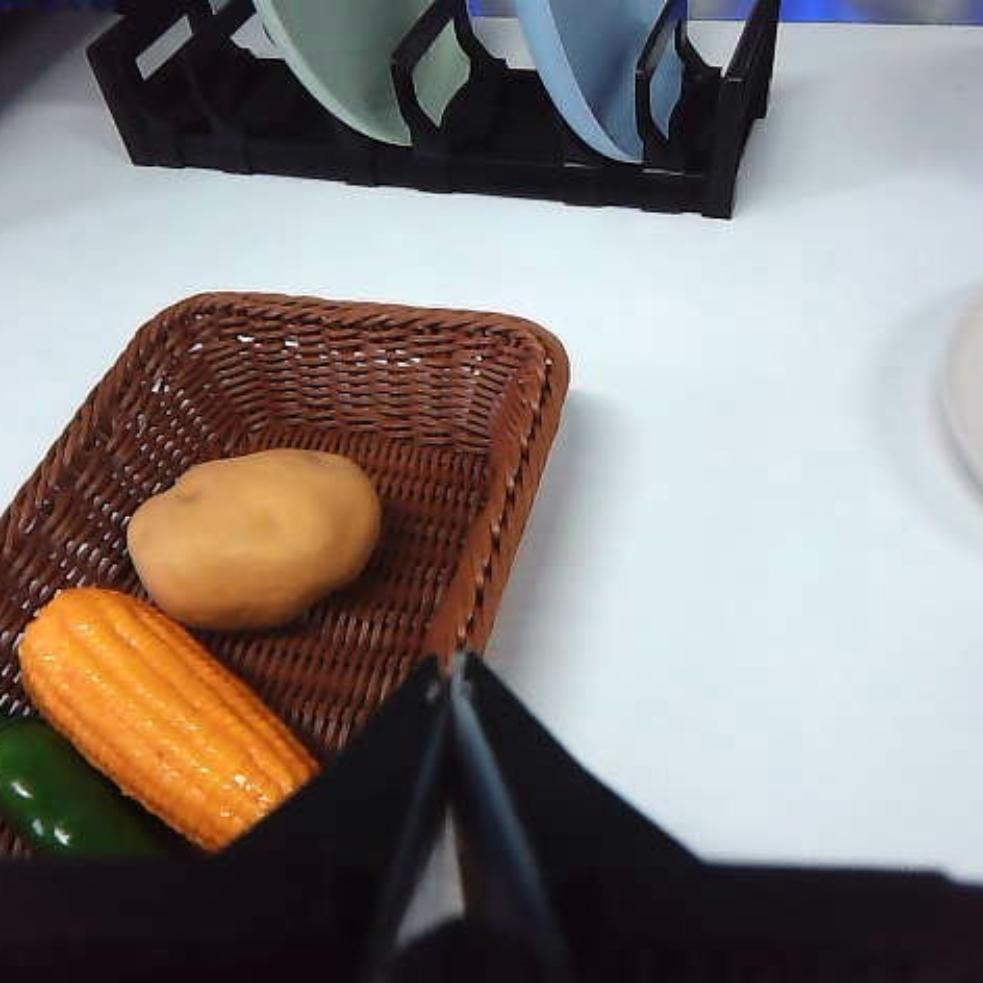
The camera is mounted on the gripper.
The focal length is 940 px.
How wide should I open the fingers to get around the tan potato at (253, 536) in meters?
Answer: 0.063
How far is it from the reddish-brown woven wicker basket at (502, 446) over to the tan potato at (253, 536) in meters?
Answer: 0.104
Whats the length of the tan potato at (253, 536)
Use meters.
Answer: 0.090
